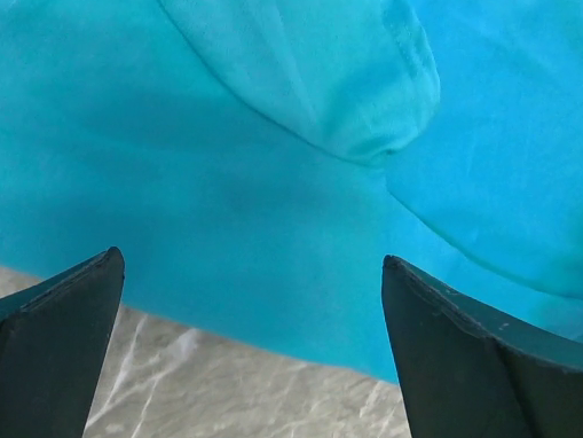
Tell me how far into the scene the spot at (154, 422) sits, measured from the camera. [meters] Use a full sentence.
The spot at (154, 422) has a depth from the camera of 0.236 m.
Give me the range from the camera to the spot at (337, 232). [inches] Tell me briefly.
The spot at (337, 232) is at a depth of 10.4 in.
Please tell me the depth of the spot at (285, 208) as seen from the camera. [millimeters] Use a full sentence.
The camera sees the spot at (285, 208) at a depth of 243 mm.
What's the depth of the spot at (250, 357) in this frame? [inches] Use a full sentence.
The spot at (250, 357) appears at a camera distance of 10.1 in.
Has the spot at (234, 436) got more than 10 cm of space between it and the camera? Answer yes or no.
yes
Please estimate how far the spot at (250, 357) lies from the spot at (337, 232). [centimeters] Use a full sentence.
The actual distance between the spot at (250, 357) and the spot at (337, 232) is close to 8.8 cm.
